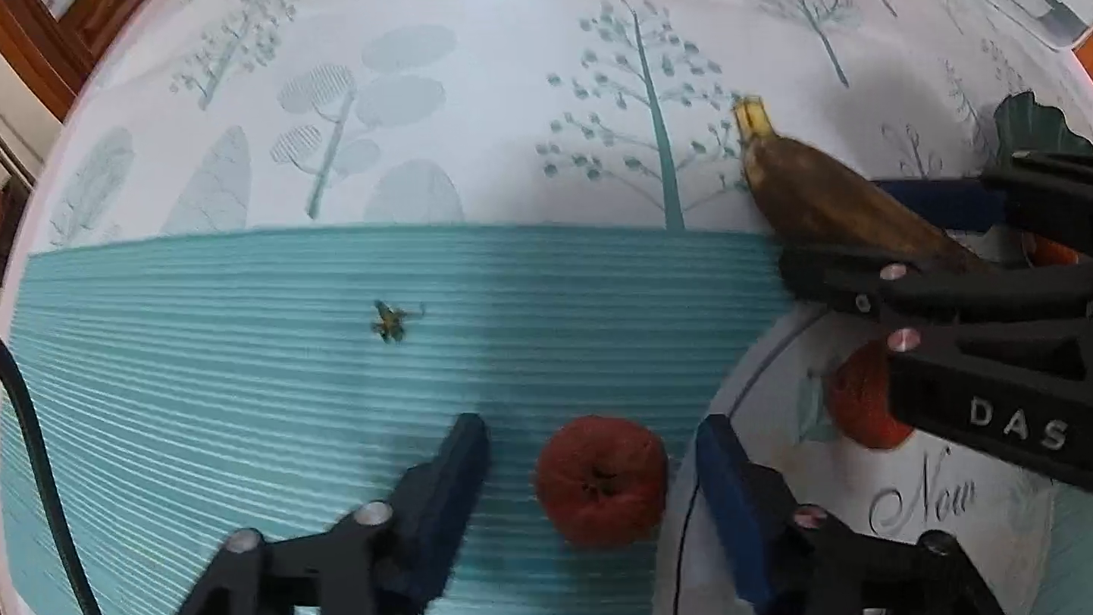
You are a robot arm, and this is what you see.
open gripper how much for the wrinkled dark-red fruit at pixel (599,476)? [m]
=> 0.030 m
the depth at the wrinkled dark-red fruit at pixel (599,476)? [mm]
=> 99 mm
